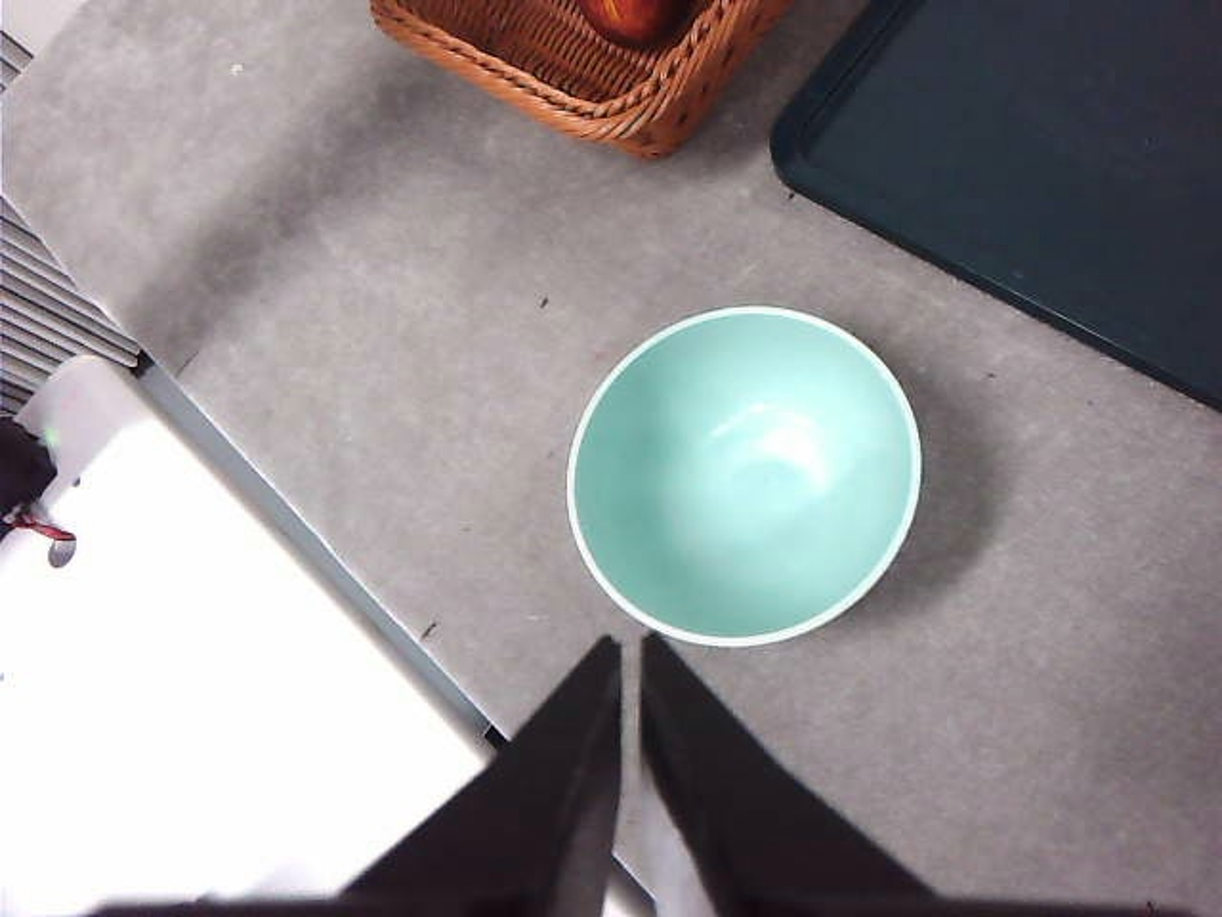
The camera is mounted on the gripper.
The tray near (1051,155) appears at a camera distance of 34 centimeters.
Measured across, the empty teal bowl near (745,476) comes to 12 centimeters.
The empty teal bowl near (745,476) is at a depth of 34 centimeters.
